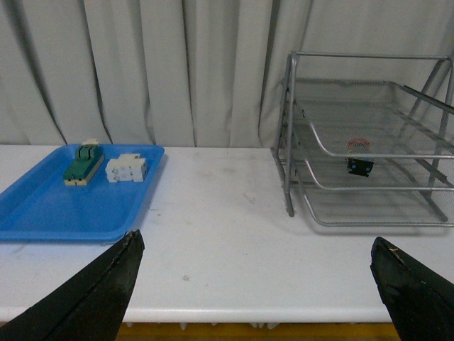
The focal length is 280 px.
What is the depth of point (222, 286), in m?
0.393
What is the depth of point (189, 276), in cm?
40.7
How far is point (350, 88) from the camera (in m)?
0.663
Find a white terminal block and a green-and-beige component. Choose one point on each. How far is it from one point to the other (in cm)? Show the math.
White terminal block: pixel (126, 170), depth ≈ 61.1 cm
Green-and-beige component: pixel (82, 162), depth ≈ 64.2 cm
Difference in the image plane ≈ 11.4 cm
Depth difference = 64.2 - 61.1 = 3.1 cm
Total distance = √(difference in the image plane² + depth difference²) = √(11.4² + 3.1²) = 11.8 cm
